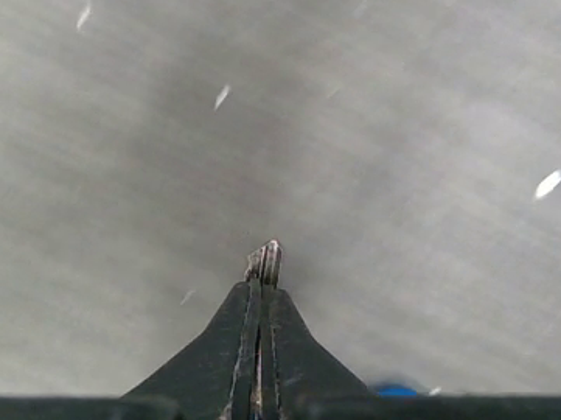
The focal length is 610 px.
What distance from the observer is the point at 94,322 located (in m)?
0.153

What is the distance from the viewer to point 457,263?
0.152 metres

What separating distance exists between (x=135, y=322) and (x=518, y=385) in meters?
0.102

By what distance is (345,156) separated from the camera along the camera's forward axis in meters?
0.144

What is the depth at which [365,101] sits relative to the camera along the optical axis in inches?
5.54

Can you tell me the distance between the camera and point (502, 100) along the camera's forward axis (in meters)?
0.142

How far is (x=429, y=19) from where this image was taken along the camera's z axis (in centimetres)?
13.7

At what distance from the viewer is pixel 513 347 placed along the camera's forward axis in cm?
15.9

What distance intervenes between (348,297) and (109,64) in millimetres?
80

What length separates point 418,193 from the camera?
0.147m

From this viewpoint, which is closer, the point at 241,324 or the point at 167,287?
the point at 241,324

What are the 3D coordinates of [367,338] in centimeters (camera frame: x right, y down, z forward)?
(2.2, 3.3, 15.7)

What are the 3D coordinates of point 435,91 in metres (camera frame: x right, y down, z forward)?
(0.035, -0.027, 0.141)

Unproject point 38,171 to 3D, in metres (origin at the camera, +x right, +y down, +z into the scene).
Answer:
(-0.057, -0.009, 0.143)

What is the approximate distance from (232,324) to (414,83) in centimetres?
6.9

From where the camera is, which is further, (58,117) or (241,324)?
(58,117)

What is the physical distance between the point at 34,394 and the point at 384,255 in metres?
0.099

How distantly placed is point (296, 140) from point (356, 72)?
0.021m

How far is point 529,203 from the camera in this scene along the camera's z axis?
14.8cm

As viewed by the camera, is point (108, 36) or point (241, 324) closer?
point (241, 324)

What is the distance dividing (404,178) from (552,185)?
0.036m
